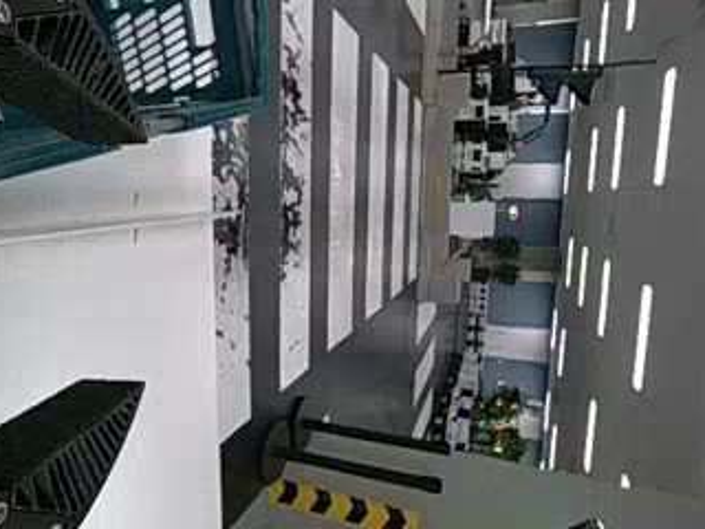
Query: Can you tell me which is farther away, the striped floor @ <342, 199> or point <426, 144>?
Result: Point <426, 144>.
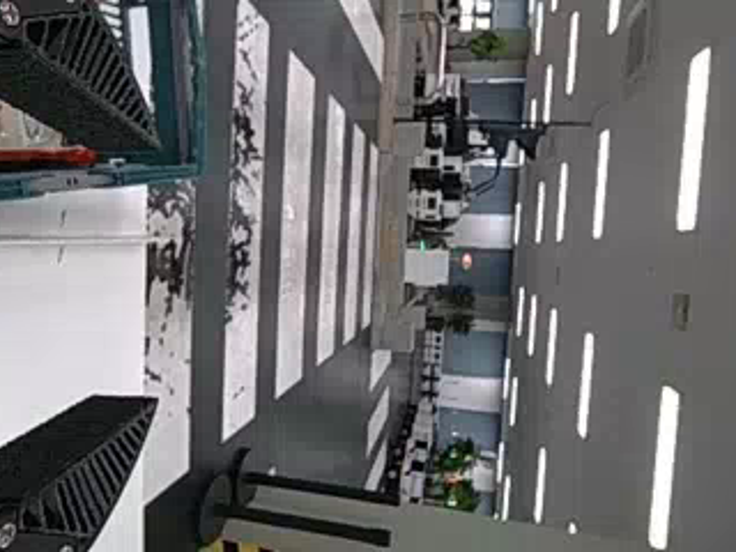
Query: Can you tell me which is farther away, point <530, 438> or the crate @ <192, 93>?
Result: Point <530, 438>.
